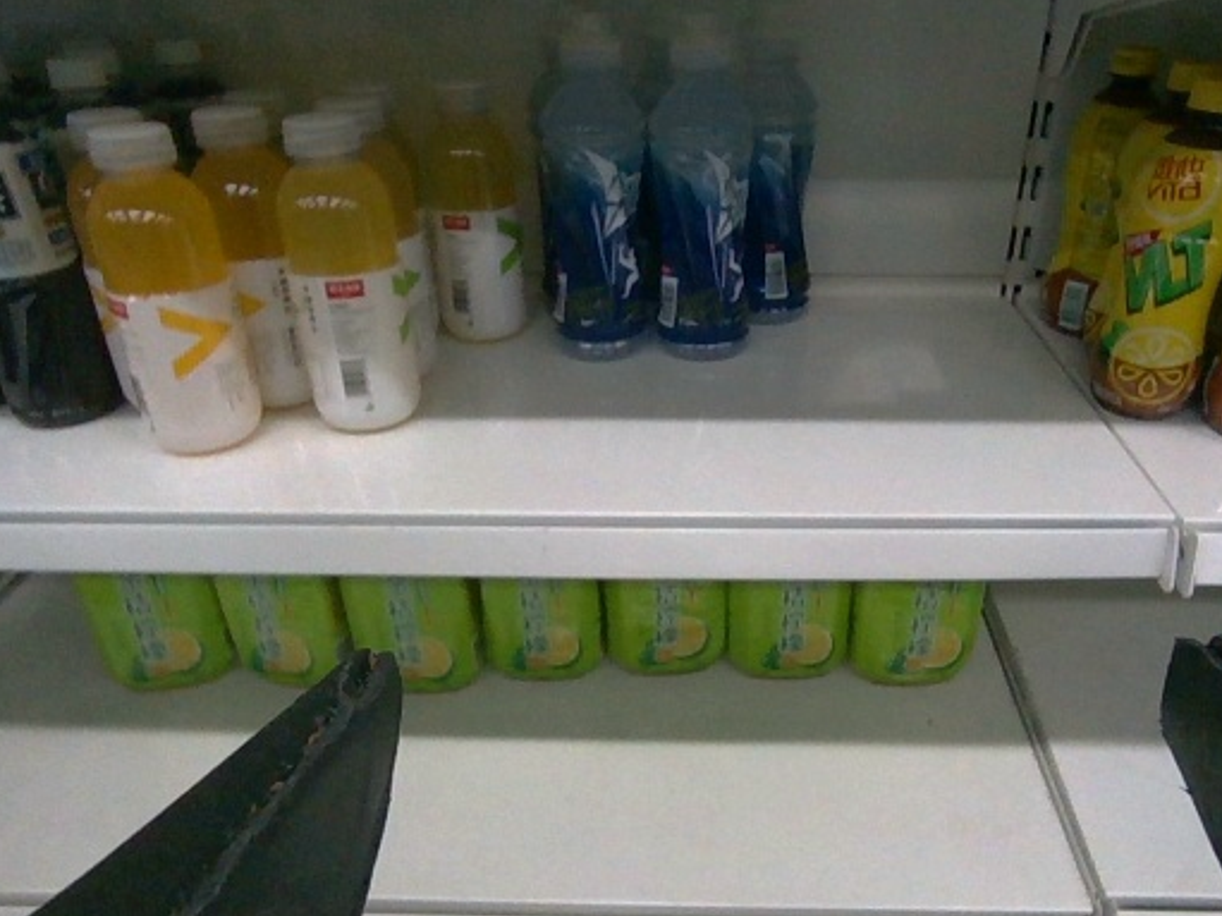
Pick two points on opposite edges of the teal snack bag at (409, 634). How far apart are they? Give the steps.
Actual size ≈ 9.3 cm
Edge pixels: (352, 634), (477, 634)
Size in pixels = 477 - 352 = 125 px
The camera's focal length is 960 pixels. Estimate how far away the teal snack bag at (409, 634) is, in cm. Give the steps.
Depth = focal length * actual size / size in pixels = 960 * 9.3 / 125 = 71.4 cm
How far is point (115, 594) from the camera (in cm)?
71.1
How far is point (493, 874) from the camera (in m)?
0.631
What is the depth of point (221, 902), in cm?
6.7
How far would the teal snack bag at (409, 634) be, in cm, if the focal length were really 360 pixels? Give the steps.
Depth = focal length * actual size / size in pixels = 360 * 9.3 / 125 = 26.8 cm
